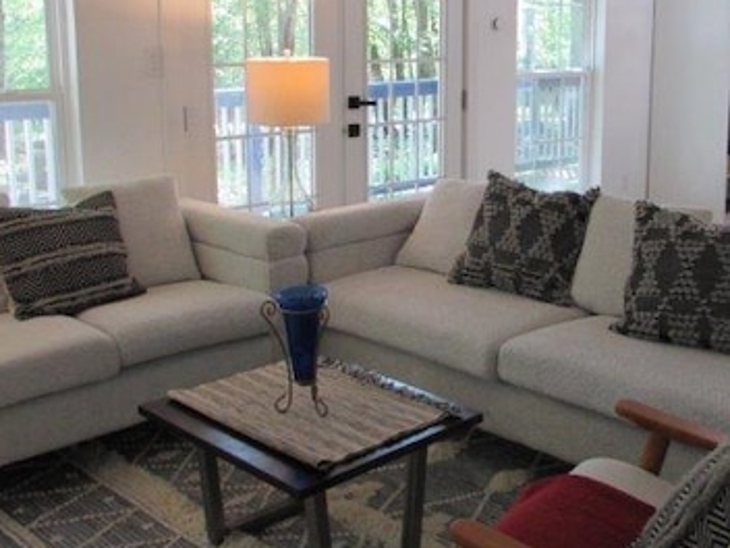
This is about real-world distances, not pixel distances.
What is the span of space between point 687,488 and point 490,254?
1.91 metres

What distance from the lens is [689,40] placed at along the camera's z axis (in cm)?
599

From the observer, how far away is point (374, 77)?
4752 millimetres

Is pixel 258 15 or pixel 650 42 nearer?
pixel 258 15

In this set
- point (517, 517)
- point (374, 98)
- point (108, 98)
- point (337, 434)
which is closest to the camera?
point (517, 517)

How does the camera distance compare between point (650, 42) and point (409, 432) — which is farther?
point (650, 42)

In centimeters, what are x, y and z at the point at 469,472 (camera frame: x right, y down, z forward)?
(33, 62, 299)

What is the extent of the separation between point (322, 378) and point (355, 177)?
2.27 meters

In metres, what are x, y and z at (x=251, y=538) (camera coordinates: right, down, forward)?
(-0.30, 0.71, 2.65)

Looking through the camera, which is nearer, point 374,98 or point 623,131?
point 374,98

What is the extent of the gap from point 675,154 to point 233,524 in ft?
15.0

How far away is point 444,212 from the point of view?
3.76 meters

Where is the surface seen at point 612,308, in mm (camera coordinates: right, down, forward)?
(818, 114, 3074)

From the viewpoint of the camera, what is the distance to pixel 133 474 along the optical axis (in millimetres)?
3056

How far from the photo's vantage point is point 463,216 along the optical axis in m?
3.69

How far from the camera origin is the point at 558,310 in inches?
124

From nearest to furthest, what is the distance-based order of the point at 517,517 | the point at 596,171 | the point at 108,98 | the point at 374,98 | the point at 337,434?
the point at 517,517
the point at 337,434
the point at 108,98
the point at 374,98
the point at 596,171

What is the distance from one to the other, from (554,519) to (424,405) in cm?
67

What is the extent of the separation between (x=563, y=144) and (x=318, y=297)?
12.8 feet

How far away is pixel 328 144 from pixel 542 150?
174 centimetres

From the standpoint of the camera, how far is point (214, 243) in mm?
3654

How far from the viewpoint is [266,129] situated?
4417 millimetres

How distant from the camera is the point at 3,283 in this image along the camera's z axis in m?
3.23
